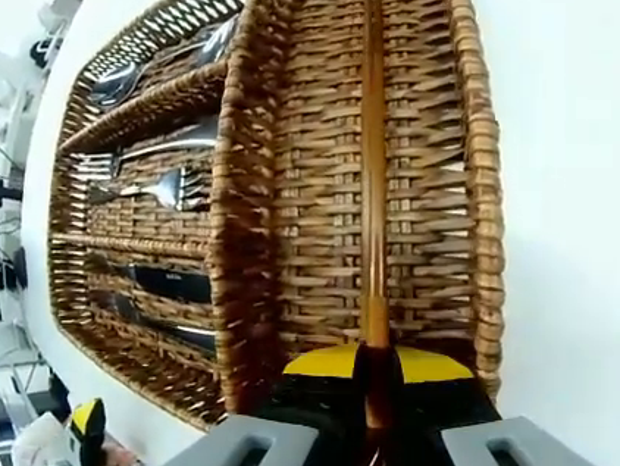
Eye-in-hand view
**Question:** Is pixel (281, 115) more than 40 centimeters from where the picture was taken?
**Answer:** Nope

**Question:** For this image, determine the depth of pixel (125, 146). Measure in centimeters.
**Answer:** 22.4

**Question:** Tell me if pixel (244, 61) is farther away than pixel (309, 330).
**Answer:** Nope

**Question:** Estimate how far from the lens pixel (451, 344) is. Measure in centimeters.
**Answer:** 11.6

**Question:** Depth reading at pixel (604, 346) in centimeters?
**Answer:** 9.4

